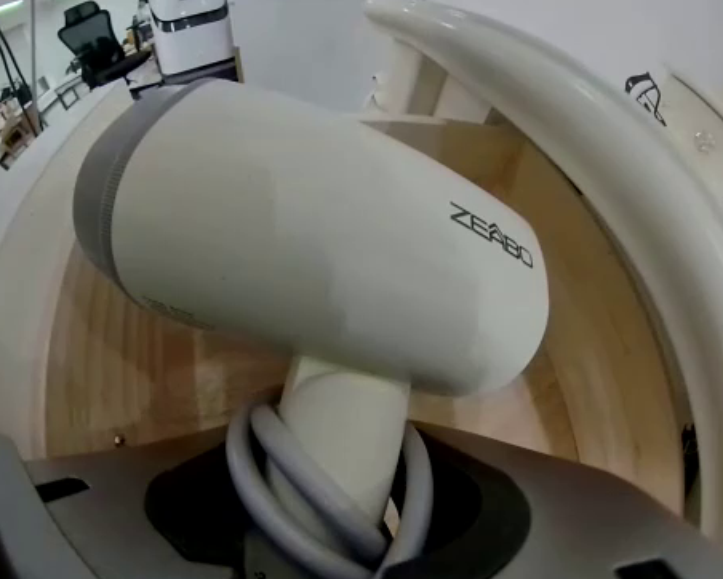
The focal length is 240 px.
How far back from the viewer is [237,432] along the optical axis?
2.44 inches

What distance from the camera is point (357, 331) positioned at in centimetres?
5.6

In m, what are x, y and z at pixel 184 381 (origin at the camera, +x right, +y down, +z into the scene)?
(-0.092, 0.048, 0.101)

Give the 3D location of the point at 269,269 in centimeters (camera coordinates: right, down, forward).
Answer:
(-1.9, -0.4, 4.7)

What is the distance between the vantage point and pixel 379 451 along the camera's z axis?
2.53 inches

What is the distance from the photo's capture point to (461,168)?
0.156 metres

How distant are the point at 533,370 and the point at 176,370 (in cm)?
22.5

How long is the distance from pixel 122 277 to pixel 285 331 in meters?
0.045

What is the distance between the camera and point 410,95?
0.176 metres

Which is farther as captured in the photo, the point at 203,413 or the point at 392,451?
the point at 203,413

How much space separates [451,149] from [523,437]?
19.0 centimetres

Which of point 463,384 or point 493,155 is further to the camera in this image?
point 493,155

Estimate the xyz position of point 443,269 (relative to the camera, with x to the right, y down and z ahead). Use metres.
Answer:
(0.019, -0.005, 0.055)

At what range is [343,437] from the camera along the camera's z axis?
61 mm

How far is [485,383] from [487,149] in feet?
0.505

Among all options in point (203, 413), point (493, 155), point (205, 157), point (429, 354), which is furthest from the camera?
point (493, 155)

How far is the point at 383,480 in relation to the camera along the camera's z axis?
0.062 meters

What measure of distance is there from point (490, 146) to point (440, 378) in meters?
0.160

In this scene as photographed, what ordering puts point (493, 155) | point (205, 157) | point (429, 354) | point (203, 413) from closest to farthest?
1. point (205, 157)
2. point (429, 354)
3. point (203, 413)
4. point (493, 155)

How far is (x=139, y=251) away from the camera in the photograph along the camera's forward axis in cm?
4.0

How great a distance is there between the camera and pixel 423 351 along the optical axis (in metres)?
0.061
